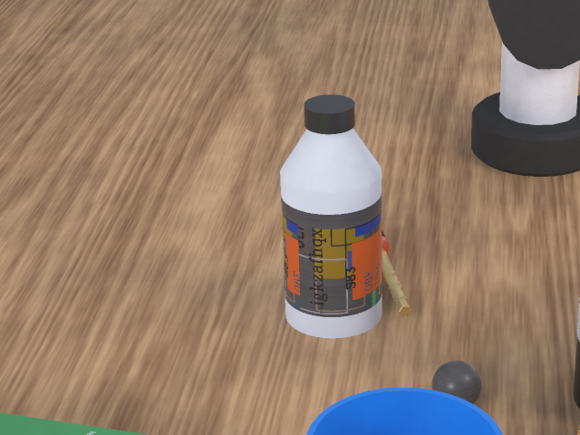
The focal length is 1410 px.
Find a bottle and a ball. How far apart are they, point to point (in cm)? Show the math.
Bottle: pixel (332, 225), depth ≈ 82.8 cm
Ball: pixel (458, 381), depth ≈ 77.4 cm
Difference across the image ≈ 10.9 cm
Depth difference = 82.8 - 77.4 = 5.4 cm
Total distance = √(difference across the image² + depth difference²) = √(10.9² + 5.4²) = 12.2 cm
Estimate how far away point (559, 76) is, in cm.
104.6
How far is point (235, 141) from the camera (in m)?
1.139
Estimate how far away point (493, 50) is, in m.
1.312
